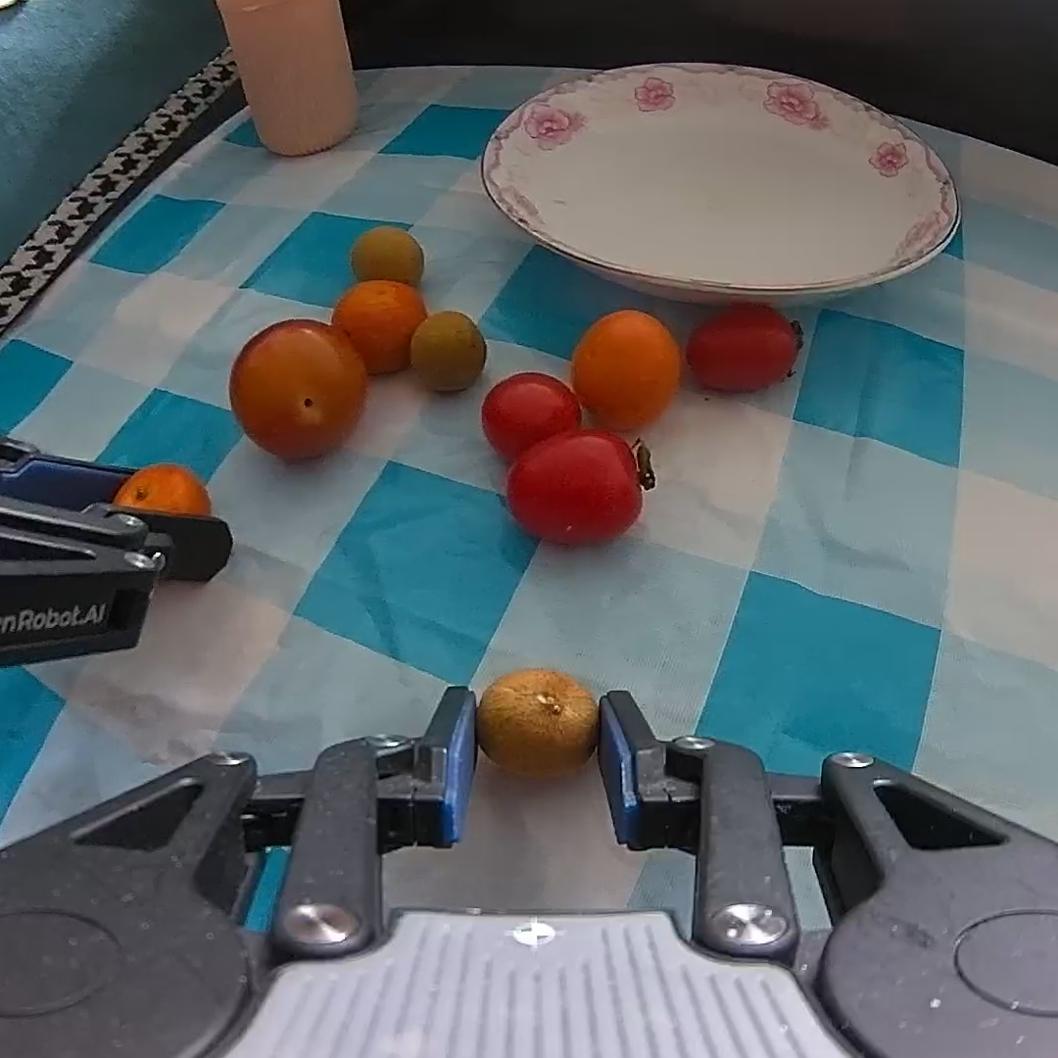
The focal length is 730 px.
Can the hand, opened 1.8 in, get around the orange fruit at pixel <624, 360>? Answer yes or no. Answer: yes
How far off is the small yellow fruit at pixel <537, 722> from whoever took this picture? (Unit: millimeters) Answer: 134 mm
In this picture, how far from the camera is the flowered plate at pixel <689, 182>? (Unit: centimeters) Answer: 27.7 cm
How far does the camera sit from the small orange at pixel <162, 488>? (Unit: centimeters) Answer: 19.1 cm
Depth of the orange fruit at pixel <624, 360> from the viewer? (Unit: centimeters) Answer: 20.1 cm
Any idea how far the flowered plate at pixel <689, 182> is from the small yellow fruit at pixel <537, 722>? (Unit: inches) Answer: 9.5 in
